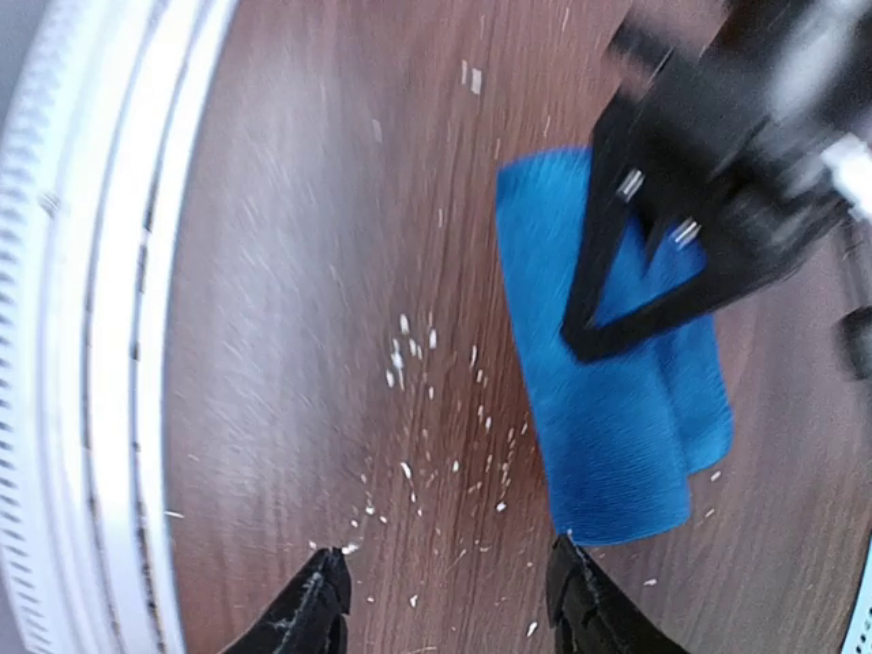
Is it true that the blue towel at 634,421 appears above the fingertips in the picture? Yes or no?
yes
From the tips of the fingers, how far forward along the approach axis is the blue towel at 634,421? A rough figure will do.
0.06 meters
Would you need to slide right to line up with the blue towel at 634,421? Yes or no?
yes
